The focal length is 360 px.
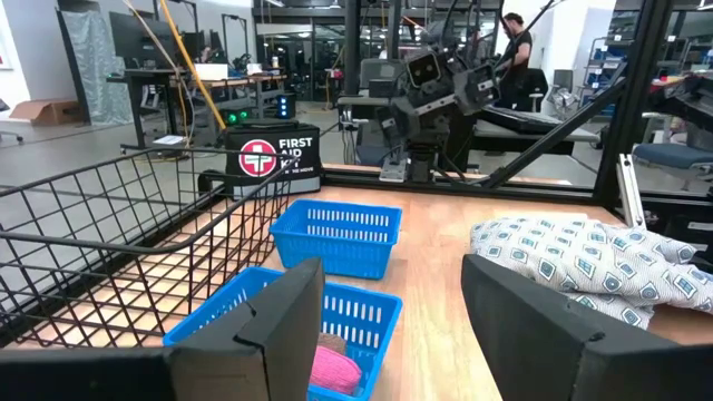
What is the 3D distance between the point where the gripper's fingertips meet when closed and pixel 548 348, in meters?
0.051

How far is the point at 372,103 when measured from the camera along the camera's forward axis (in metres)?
1.055

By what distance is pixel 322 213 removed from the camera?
50.9 cm

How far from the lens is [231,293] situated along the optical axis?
1.027 feet

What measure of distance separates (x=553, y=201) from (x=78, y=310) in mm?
746

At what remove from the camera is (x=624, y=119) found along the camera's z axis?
630 millimetres

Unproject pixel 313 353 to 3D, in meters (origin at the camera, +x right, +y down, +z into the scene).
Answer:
(-0.012, 0.038, 0.093)

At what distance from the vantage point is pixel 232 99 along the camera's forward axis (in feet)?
12.083

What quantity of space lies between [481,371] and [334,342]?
13.3 centimetres

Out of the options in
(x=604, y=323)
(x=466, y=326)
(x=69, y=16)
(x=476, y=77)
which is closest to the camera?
(x=604, y=323)

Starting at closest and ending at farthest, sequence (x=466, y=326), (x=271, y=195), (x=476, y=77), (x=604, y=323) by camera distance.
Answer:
(x=604, y=323)
(x=466, y=326)
(x=476, y=77)
(x=271, y=195)

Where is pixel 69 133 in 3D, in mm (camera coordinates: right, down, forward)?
(-3000, -737, 3691)

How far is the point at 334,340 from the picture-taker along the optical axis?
281 mm

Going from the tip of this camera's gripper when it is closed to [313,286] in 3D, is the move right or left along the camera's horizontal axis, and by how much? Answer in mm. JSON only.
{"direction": "left", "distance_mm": 21}

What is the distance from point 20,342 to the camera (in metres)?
0.318

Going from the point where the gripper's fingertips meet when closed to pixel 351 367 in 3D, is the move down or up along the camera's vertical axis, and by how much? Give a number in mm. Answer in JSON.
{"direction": "down", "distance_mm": 91}

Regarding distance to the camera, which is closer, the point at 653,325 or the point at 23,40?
the point at 653,325

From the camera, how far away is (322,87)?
423.1 centimetres

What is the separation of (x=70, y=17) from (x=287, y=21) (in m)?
2.082

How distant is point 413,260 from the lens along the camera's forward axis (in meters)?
0.478

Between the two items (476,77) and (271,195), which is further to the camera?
(271,195)

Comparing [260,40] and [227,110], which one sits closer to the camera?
[227,110]

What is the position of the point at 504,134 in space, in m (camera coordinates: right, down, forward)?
(0.424, -0.206, 1.055)

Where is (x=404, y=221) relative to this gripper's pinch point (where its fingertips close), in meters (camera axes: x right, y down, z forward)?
(0.065, 0.009, 0.491)

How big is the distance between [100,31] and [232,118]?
5.101 ft

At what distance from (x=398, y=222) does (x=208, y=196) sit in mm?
350

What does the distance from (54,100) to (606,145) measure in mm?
4844
